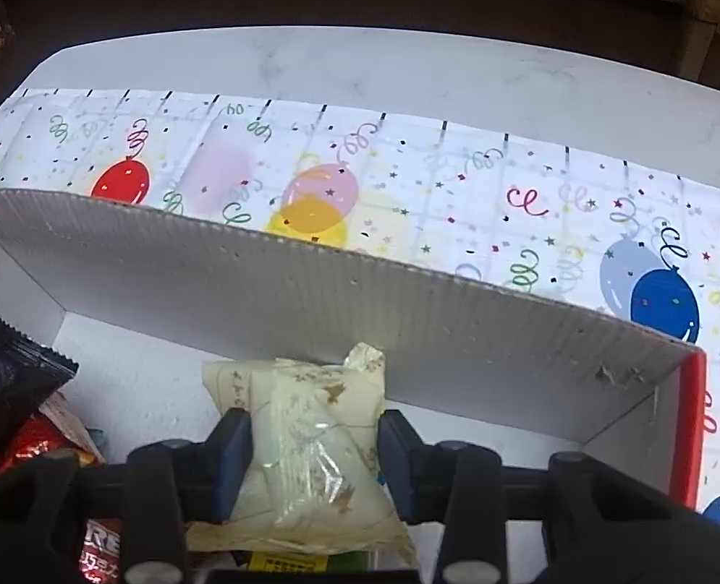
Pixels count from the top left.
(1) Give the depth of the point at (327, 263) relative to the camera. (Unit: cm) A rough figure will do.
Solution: Approximately 16 cm.
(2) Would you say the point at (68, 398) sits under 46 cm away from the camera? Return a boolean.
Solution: True
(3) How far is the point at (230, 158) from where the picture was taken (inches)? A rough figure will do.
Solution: It's roughly 12 in from the lens.
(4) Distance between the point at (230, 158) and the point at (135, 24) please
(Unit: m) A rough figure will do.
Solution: 1.75 m or so.
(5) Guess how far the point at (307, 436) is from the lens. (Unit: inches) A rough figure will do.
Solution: Somewhere near 5 in.
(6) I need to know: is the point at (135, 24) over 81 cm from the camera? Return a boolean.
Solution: True
